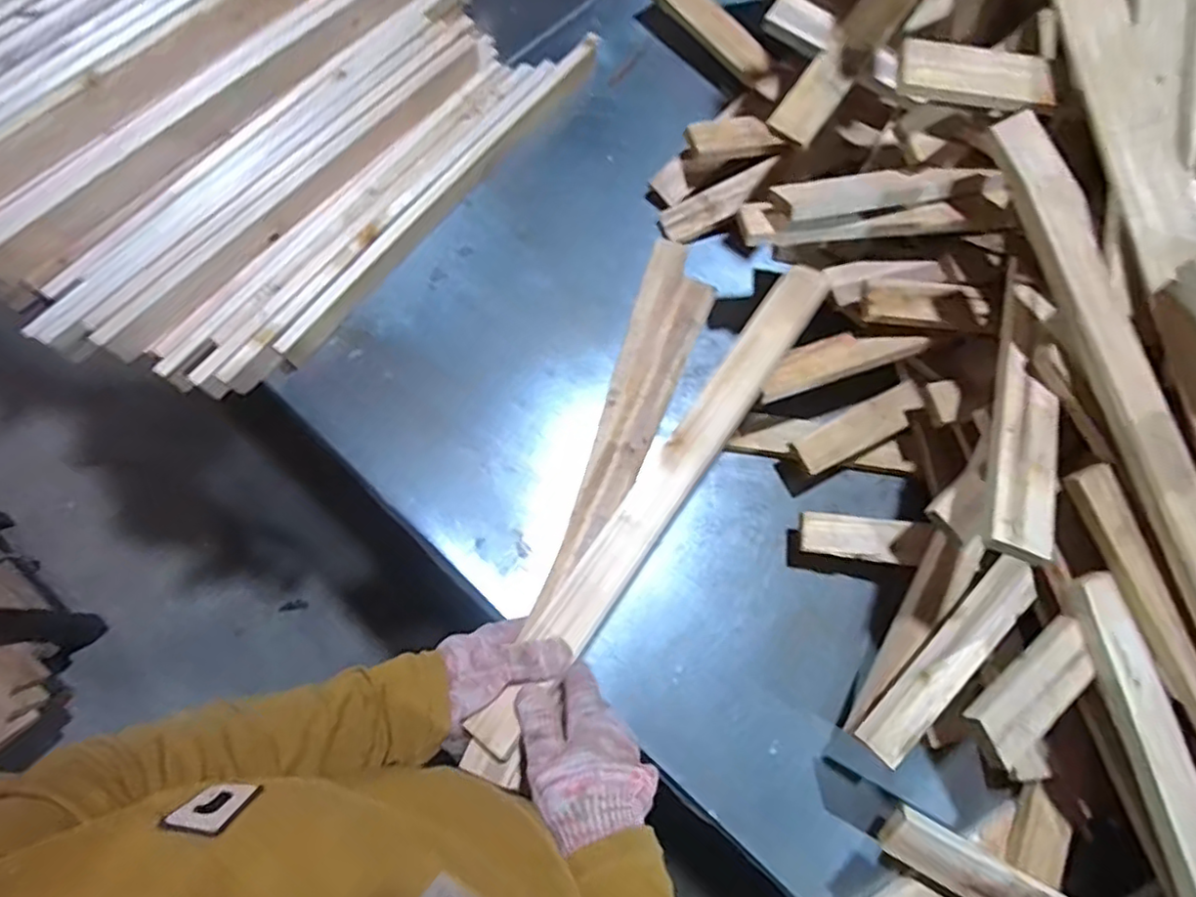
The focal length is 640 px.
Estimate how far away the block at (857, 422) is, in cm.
62.7
